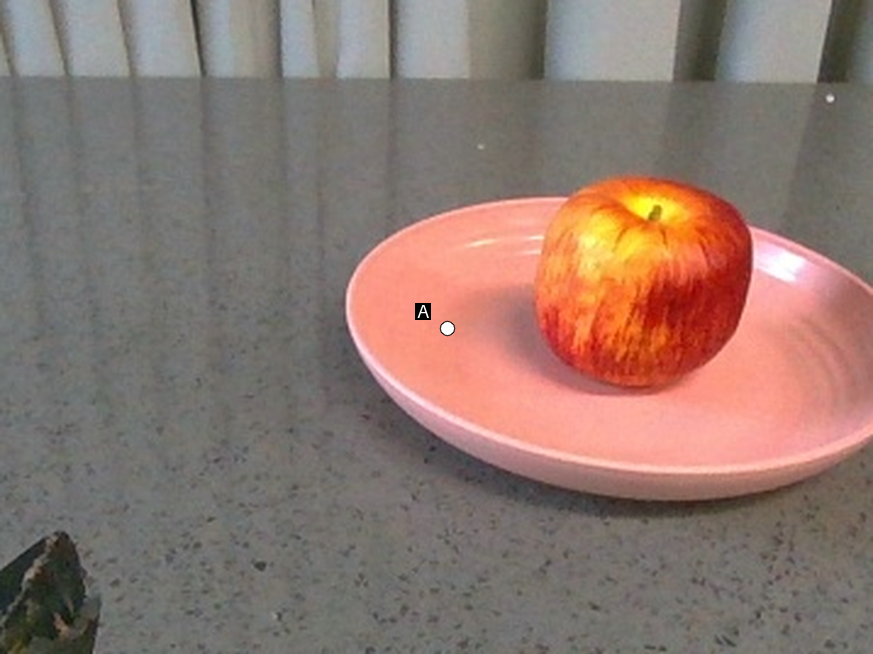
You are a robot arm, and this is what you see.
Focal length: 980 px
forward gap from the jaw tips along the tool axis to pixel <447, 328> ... 243 mm
